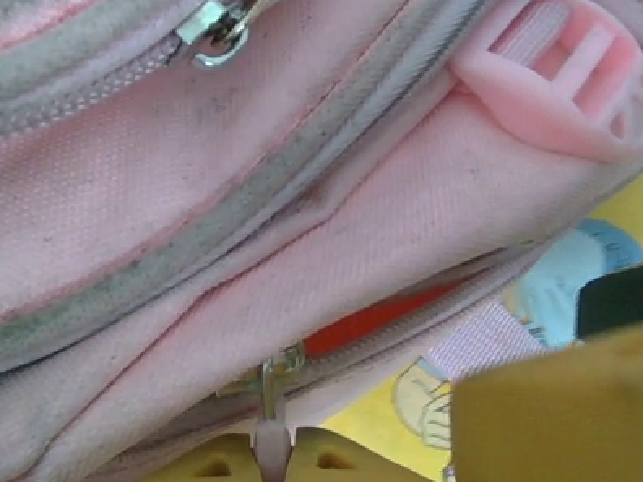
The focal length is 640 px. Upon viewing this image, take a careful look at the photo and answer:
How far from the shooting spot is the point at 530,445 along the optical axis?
65mm

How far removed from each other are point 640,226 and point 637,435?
0.159 m

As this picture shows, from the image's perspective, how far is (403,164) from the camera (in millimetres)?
105

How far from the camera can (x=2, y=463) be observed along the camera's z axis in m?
0.078

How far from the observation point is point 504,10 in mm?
114

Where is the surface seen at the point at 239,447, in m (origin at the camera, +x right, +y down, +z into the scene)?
(-0.011, 0.028, 0.085)

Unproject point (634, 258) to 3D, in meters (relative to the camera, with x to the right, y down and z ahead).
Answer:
(0.091, 0.005, 0.193)

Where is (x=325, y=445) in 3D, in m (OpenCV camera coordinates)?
(0.000, 0.027, 0.086)

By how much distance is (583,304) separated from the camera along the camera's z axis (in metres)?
0.143

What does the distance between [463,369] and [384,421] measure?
0.088 feet

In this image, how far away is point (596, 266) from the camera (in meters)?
0.190

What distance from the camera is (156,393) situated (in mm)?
81

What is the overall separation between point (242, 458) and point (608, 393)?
46mm

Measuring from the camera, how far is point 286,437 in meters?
0.086

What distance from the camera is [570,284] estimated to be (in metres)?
0.187
